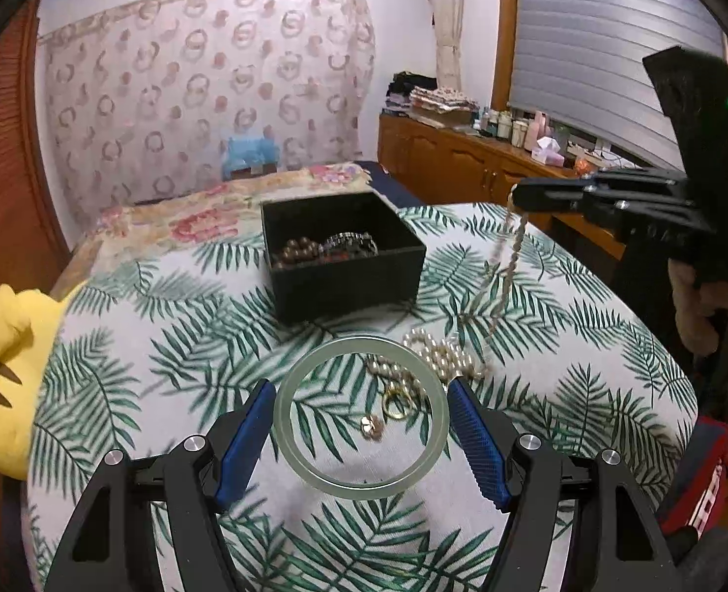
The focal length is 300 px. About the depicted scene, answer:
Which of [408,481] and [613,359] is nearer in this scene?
[408,481]

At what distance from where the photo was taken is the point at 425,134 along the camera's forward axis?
5.505ft

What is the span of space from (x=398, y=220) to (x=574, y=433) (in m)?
0.248

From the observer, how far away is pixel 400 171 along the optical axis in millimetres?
2046

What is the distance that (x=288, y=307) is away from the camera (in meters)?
0.236

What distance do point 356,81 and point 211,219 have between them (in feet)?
5.039

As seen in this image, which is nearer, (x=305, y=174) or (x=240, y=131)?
(x=305, y=174)

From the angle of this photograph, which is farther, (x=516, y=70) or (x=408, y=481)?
(x=516, y=70)

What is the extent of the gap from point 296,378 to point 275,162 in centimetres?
200.0

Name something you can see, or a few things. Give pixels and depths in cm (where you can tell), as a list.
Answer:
- yellow plush toy (5, 379)
- wooden cabinet (467, 165): 147.4 cm
- gold ring (395, 406)
- black box (341, 253)
- pale green jade bangle (361, 416)
- pearl necklace (504, 265)

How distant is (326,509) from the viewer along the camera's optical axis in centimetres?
14.1

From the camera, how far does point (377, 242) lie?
1.120 ft

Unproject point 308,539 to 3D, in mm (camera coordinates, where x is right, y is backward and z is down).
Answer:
(-31, -125, 134)

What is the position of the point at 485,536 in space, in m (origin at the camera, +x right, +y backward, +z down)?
(0.073, -0.126, 0.142)

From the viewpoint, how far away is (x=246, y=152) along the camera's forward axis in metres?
1.749

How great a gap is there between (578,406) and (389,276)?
0.200m

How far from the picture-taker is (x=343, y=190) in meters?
1.271

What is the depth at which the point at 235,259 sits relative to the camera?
317 mm
